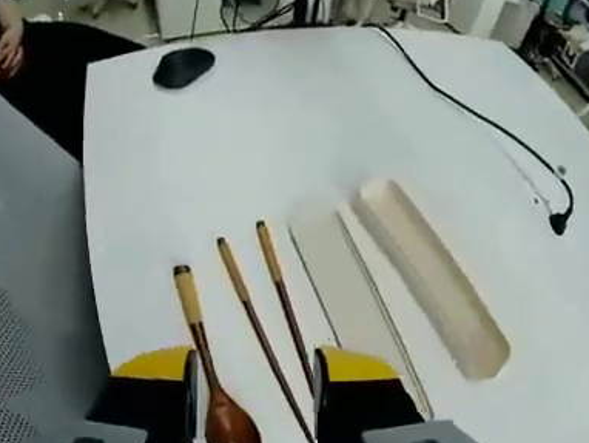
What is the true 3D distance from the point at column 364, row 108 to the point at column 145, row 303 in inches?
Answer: about 14.6 in
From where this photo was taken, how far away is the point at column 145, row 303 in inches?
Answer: about 9.8 in
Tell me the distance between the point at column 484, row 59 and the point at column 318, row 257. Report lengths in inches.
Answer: about 29.4 in
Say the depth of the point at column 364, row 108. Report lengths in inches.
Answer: about 17.1 in
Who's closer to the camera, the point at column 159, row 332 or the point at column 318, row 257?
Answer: the point at column 159, row 332
